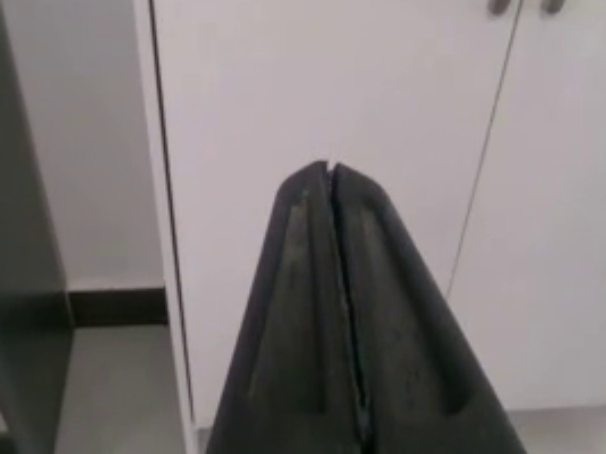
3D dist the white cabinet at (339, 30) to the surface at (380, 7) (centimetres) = 3
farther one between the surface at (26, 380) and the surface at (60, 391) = surface at (60, 391)
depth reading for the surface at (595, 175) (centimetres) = 61
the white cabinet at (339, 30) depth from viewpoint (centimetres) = 49
